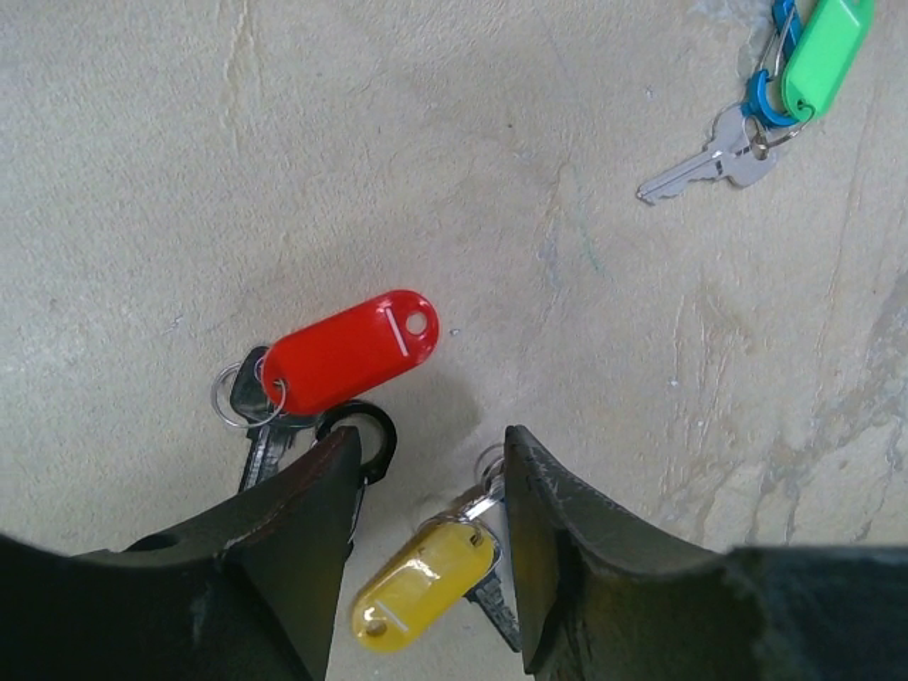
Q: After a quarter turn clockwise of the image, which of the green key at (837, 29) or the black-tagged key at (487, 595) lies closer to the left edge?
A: the black-tagged key
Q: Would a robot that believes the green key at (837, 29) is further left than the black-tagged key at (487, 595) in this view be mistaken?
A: yes
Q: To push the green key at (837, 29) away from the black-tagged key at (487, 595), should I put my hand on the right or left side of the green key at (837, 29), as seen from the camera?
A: left
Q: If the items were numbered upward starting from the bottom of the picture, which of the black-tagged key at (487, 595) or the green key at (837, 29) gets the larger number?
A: the green key
